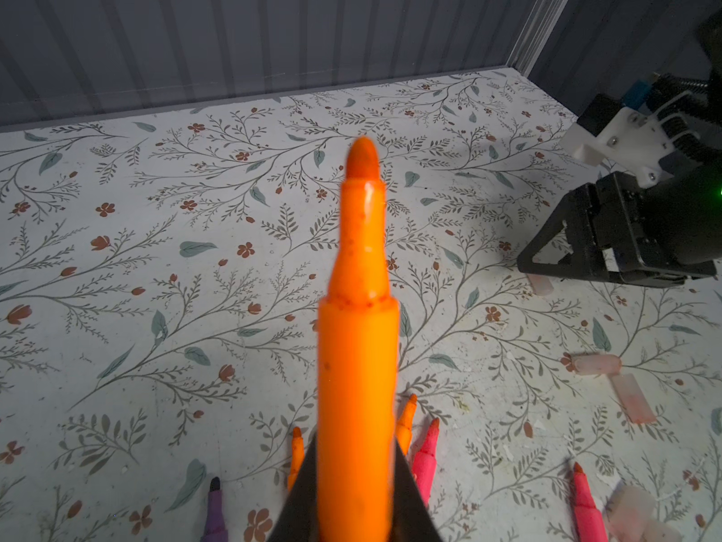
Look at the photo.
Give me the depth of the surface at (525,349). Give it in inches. Depth: 11.0 in.
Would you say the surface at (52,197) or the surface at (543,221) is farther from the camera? I'd go with the surface at (543,221).
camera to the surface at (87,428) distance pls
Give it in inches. Maybe 7.7 in.
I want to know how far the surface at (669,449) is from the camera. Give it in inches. Close to 9.9 in.
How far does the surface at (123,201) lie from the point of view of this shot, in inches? It's about 11.7 in away.
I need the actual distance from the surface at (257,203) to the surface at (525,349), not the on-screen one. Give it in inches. Approximately 11.7 in.
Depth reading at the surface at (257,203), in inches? About 12.7 in from the camera.
